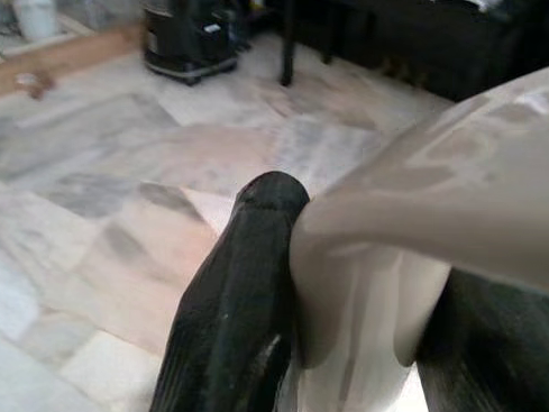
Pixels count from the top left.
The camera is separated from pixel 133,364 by 868 millimetres.
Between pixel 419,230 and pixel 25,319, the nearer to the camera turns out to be pixel 419,230.
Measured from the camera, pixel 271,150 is 1351 millimetres away.
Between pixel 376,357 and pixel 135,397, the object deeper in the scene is pixel 135,397.
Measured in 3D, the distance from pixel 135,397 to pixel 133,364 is 61 millimetres.
